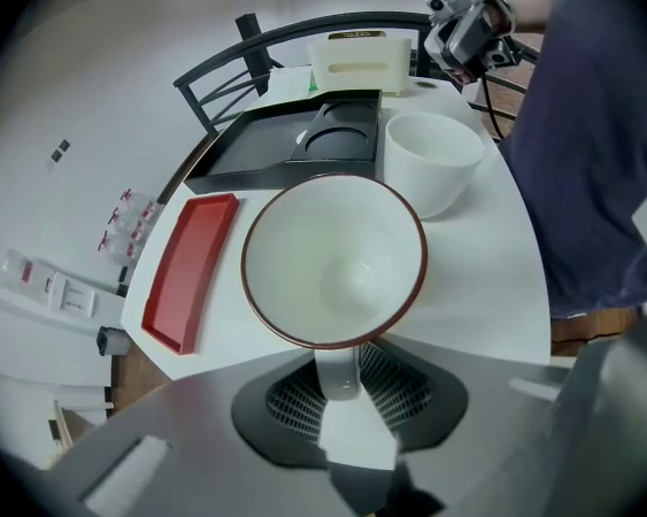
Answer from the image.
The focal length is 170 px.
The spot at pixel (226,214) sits 20.5 centimeters from the camera.
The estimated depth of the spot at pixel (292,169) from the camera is 18.1 centimeters.
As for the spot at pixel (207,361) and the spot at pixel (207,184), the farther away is the spot at pixel (207,184).
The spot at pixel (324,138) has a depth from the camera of 20.7 centimeters.
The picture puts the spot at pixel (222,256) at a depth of 19.6 centimeters.
